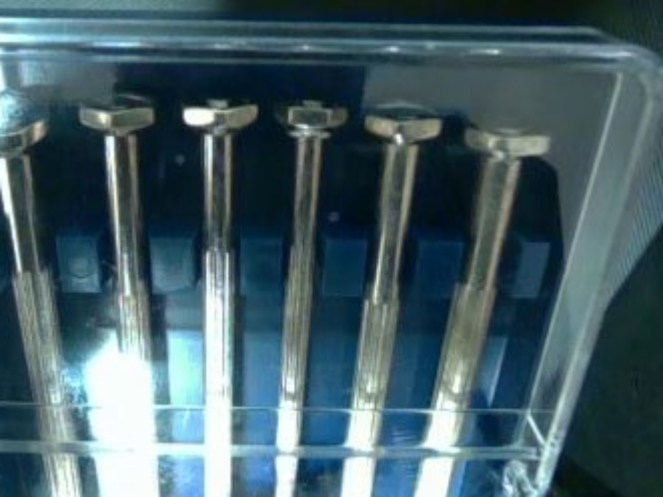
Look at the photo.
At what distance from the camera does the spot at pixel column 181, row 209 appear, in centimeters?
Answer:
6.4 cm
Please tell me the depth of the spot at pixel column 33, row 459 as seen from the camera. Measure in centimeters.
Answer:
7.2 cm
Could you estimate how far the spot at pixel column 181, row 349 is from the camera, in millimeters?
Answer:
70 mm
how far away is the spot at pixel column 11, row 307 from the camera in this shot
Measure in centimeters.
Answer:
6.5 cm
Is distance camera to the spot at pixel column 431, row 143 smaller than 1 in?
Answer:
no
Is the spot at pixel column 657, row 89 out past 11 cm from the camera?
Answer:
no
